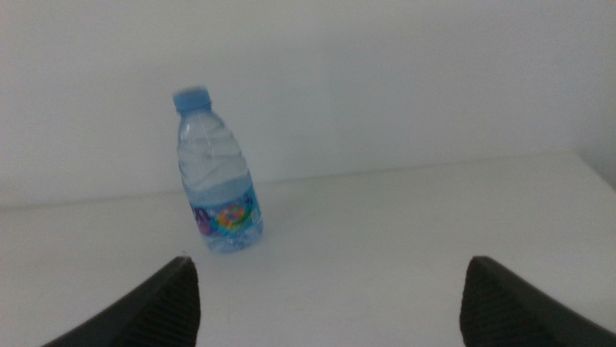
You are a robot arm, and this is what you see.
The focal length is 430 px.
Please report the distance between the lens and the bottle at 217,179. 0.415 meters
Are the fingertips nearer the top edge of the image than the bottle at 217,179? no
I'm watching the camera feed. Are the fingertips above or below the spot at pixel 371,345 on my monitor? above
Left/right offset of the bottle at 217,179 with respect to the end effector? left 0.093 meters
